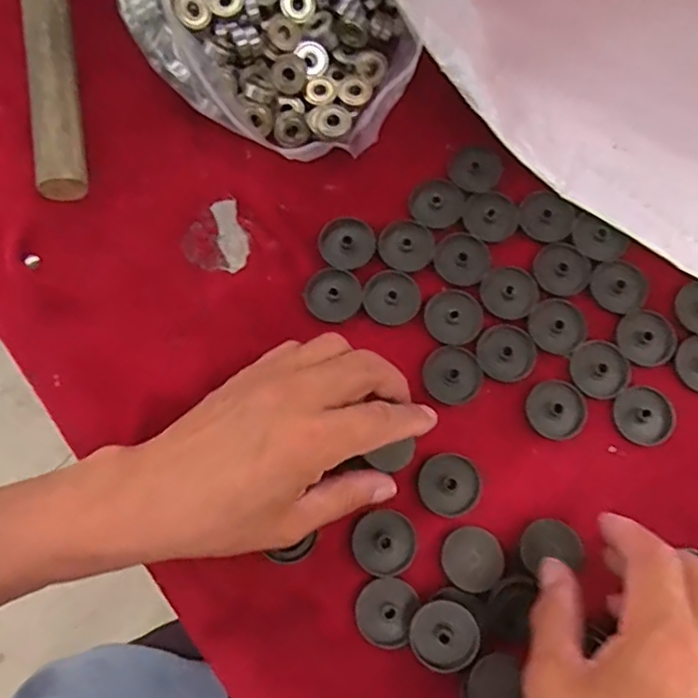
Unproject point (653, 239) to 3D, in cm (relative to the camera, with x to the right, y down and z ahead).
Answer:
(18.2, -6.5, 38.3)

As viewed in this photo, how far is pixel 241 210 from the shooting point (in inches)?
15.51

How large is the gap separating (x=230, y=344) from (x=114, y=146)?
16.4cm

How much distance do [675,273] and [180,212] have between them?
0.300m

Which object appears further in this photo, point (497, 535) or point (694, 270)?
point (694, 270)

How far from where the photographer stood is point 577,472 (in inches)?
13.90

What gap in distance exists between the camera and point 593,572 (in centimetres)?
32.5

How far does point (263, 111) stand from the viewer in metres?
0.390

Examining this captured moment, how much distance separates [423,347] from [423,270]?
0.047 m

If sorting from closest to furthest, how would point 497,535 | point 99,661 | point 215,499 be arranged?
point 215,499
point 497,535
point 99,661

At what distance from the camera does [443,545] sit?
1.100ft

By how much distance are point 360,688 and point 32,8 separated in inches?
16.98

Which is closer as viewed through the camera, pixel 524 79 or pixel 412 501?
pixel 412 501

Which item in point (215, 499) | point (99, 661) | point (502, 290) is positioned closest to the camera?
point (215, 499)

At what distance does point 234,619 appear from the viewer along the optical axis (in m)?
0.328

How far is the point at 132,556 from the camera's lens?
27.9 cm

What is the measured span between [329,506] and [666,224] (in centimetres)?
26.4

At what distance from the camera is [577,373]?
0.363 m

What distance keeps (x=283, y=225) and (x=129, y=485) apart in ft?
0.609

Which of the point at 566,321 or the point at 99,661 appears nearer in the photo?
the point at 566,321

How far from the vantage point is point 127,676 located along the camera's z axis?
422 mm

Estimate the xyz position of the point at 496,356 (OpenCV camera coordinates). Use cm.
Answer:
(8.4, 0.4, 36.5)

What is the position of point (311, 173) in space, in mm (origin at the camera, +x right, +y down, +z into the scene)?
(-23, -108, 394)
